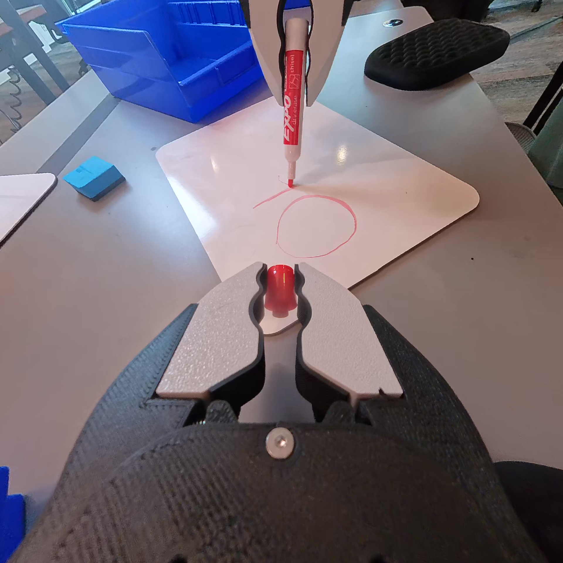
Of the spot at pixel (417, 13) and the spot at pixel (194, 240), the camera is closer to the spot at pixel (194, 240).
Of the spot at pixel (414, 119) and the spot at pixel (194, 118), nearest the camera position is the spot at pixel (414, 119).
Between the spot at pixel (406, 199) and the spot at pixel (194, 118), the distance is 32.2 cm.
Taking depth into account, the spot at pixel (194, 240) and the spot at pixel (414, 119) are 28.7 cm apart.
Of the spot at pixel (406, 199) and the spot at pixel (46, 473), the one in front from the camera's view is the spot at pixel (46, 473).
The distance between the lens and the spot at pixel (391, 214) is 20.8 cm.
